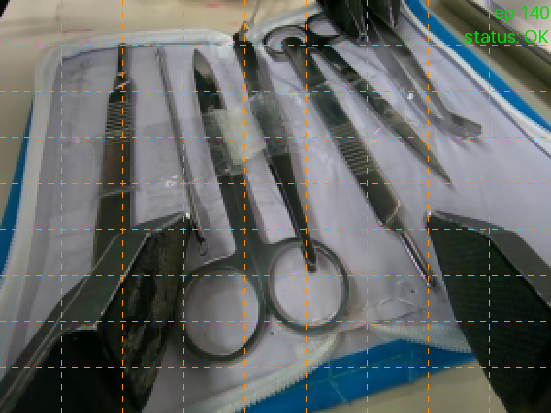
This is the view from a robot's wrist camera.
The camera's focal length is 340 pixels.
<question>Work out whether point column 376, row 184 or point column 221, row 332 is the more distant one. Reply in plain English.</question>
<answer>Point column 376, row 184, by depth.</answer>
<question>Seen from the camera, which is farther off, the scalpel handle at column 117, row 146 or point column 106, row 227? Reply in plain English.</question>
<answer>That's the scalpel handle at column 117, row 146.</answer>
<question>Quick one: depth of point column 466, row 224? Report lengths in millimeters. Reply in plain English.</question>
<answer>Estimated at 81 millimetres.</answer>
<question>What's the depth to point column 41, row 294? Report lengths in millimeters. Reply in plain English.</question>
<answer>The camera is 88 millimetres from point column 41, row 294.</answer>
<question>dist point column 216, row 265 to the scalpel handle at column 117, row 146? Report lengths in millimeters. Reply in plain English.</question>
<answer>Just about 60 millimetres.</answer>
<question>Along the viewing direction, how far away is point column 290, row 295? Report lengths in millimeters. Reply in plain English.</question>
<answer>About 93 millimetres from the camera.</answer>
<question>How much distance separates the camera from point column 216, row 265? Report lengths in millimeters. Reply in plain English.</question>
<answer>I'd say 95 millimetres.</answer>
